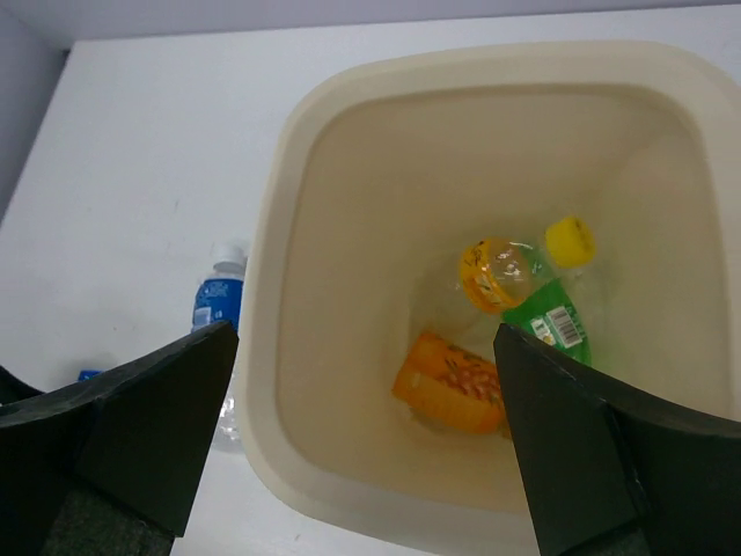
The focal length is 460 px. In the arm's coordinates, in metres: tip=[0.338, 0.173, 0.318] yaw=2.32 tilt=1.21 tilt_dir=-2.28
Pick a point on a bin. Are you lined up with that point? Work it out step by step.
Bin: pixel (415, 156)
Spot straight below the gripper: (469, 393)
Error right in the picture ≈ 0.001 m
Error up in the picture ≈ 0.120 m
Picture right, in the arm's axes = (cos(yaw), sin(yaw)) = (cos(2.32), sin(2.32)) = (-0.681, 0.732)
Picture up, in the arm's axes = (-sin(yaw), cos(yaw)) = (-0.732, -0.681)
Move = error right · picture right + error up · picture up = 0.001 · (-0.681, 0.732) + 0.120 · (-0.732, -0.681) = (-0.089, -0.081) m
Target = tip + move = (0.338, 0.173) + (-0.089, -0.081) = (0.249, 0.092) m
Length of the move = √((-0.089)² + (-0.081)²) = 0.120 m
Lined up (within 0.02 m)? 0.120 ≥ 0.02, so no
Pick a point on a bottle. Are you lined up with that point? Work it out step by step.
Bottle: pixel (220, 292)
Spot straight below the gripper: (469, 393)
Error right in the picture ≈ -0.233 m
Error up in the picture ≈ 0.097 m
Picture right, in the arm's axes = (cos(yaw), sin(yaw)) = (cos(2.32), sin(2.32)) = (-0.681, 0.732)
Picture up, in the arm's axes = (-sin(yaw), cos(yaw)) = (-0.732, -0.681)
Move = error right · picture right + error up · picture up = -0.233 · (-0.681, 0.732) + 0.097 · (-0.732, -0.681) = (0.088, -0.237) m
Target = tip + move = (0.338, 0.173) + (0.088, -0.237) = (0.426, -0.064) m
Length of the move = √(0.088² + (-0.237)²) = 0.253 m
Lined up (within 0.02 m)? 0.253 ≥ 0.02, so no
